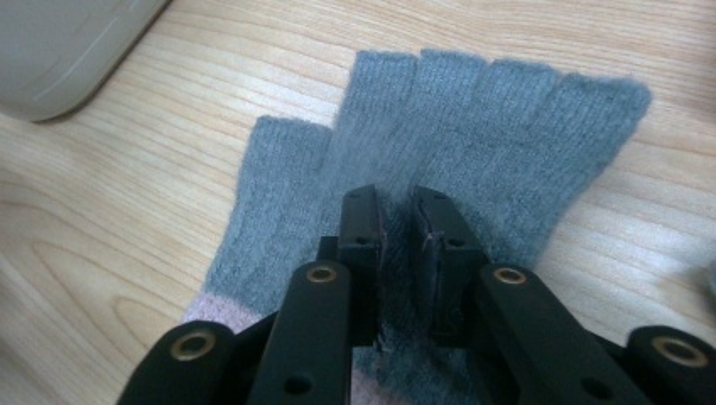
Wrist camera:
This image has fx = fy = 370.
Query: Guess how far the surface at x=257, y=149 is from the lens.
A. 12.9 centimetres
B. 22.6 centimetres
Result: A
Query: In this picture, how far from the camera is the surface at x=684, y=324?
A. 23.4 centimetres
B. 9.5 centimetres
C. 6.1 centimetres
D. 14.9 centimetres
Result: B
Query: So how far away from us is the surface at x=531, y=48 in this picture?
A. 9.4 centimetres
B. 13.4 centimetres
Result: B
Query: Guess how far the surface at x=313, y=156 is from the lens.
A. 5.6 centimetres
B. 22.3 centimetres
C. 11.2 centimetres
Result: C
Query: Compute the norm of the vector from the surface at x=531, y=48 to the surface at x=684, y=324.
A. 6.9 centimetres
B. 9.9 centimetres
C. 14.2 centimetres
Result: B
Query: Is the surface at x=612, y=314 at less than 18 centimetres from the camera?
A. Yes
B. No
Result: A
